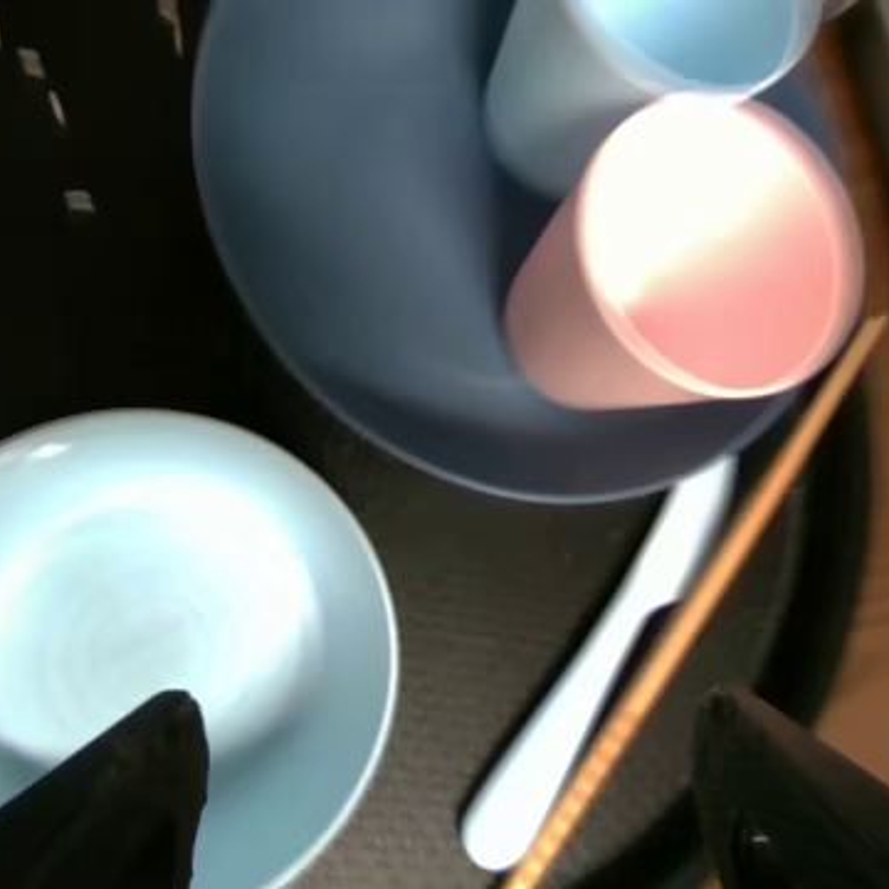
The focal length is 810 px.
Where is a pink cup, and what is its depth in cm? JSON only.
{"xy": [685, 297], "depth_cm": 22.6}
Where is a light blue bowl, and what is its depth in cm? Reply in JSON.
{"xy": [132, 559], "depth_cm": 22.4}
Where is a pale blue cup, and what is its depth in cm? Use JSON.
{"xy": [598, 53], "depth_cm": 19.7}
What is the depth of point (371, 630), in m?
0.205
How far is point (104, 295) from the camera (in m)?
0.234
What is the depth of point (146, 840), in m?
0.079
